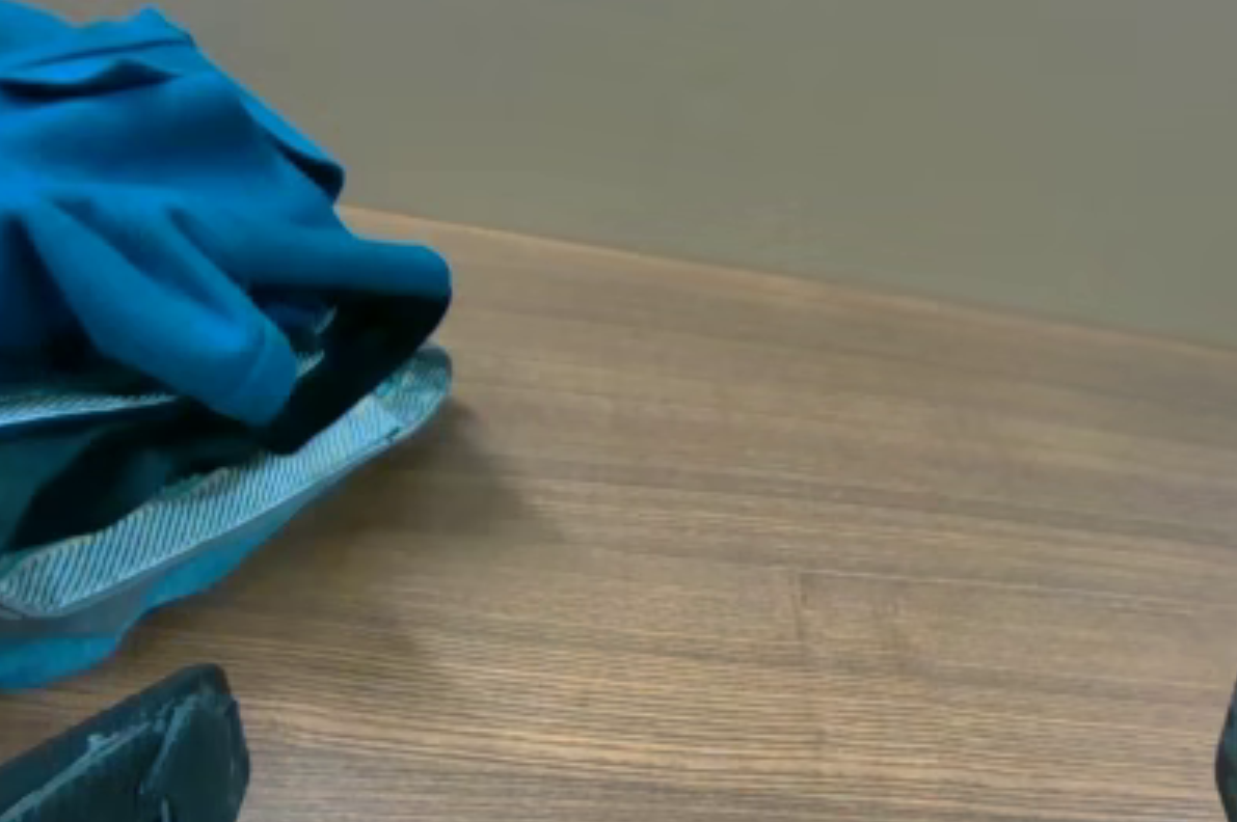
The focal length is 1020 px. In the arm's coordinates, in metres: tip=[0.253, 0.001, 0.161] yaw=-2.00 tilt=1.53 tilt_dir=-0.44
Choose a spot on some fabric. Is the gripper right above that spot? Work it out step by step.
Fabric: at (70, 590)
Spot straight below the gripper: below the image
Gap right in the image: about -0.142 m
Gap up in the image: about 0.122 m
Image right, in the arm's axes = (cos(yaw), sin(yaw)) = (cos(-2.00), sin(-2.00)) = (-0.416, -0.909)
Image up, in the arm's axes = (-sin(yaw), cos(yaw)) = (0.909, -0.416)
Move = gap right * image right + gap up * image up = -0.142 * (-0.416, -0.909) + 0.122 * (0.909, -0.416) = (0.170, 0.078) m
New position = tip + move = (0.253, 0.001) + (0.170, 0.078) = (0.423, 0.079) m
Length of the move = sqrt(0.170^2 + 0.078^2) = 0.187 m
Lined up (within 0.02 m)? 0.187 >= 0.02, so no
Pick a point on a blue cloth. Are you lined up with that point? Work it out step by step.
Blue cloth: at (35, 203)
Spot straight below the gripper: below the image
Gap right in the image: about -0.161 m
Gap up in the image: about 0.157 m
Image right, in the arm's axes = (cos(yaw), sin(yaw)) = (cos(-2.00), sin(-2.00)) = (-0.416, -0.909)
Image up, in the arm's axes = (-sin(yaw), cos(yaw)) = (0.909, -0.416)
Move = gap right * image right + gap up * image up = -0.161 * (-0.416, -0.909) + 0.157 * (0.909, -0.416) = (0.210, 0.081) m
New position = tip + move = (0.253, 0.001) + (0.210, 0.081) = (0.463, 0.082) m
Length of the move = sqrt(0.210^2 + 0.081^2) = 0.225 m
Lined up (within 0.02 m)? 0.225 >= 0.02, so no
